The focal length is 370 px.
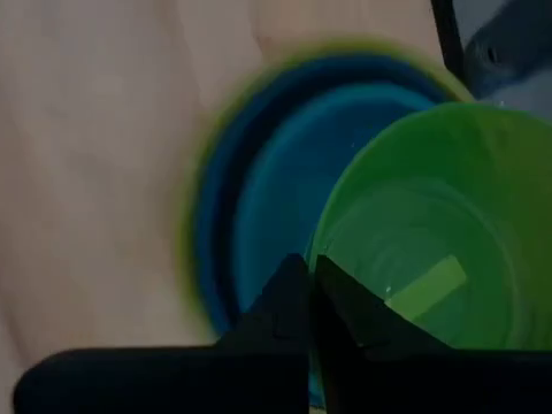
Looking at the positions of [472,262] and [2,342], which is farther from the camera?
[2,342]

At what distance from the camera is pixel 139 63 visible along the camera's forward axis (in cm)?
21.8

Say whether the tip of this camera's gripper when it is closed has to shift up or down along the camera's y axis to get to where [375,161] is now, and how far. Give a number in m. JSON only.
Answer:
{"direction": "up", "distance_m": 0.037}

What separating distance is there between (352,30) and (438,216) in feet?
0.553

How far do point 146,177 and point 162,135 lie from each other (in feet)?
0.089

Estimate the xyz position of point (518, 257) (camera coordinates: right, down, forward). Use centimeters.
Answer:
(10.3, 2.1, 15.5)

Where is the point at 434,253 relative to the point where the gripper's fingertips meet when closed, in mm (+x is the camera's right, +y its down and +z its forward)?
(53, -1, 44)

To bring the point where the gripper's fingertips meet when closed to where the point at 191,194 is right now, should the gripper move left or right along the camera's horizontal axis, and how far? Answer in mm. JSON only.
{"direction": "left", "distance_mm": 64}

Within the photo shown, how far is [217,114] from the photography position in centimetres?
23.3

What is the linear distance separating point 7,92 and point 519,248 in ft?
0.857

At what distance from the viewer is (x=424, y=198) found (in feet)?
0.495

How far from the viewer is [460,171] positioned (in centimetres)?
14.8

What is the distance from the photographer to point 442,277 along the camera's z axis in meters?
0.153

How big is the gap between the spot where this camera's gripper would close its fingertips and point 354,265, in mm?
40

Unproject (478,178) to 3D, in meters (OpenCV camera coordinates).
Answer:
(0.082, -0.011, 0.149)

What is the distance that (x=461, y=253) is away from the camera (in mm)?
155

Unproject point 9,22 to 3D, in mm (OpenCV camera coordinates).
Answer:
(-141, -98, 199)

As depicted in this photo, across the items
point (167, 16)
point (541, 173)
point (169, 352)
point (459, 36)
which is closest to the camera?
point (169, 352)

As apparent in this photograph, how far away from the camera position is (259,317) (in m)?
0.068

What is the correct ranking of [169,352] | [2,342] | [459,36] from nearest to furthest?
[169,352]
[2,342]
[459,36]

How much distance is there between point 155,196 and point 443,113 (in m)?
0.161

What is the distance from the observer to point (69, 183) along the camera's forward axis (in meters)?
0.207

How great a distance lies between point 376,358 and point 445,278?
0.112 m

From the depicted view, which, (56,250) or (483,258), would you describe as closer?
(483,258)

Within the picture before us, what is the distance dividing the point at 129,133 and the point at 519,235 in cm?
20.5

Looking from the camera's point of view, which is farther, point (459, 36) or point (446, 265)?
point (459, 36)

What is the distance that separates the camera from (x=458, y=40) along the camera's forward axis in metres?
0.289
